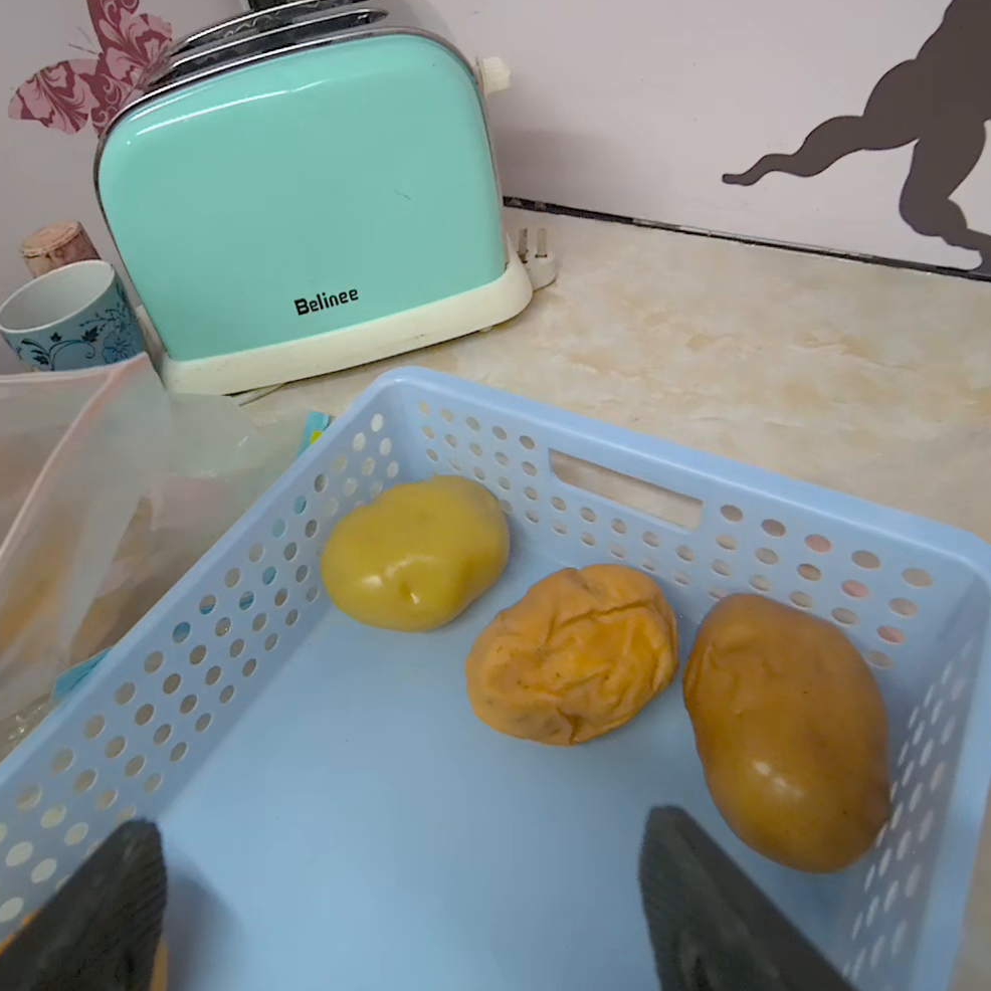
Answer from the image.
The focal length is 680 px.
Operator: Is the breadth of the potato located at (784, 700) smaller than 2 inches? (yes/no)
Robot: no
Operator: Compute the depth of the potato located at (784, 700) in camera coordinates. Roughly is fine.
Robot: It's 0.22 meters away.
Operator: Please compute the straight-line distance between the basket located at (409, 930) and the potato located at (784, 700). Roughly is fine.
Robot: Roughly 0.15 meters in a straight line.
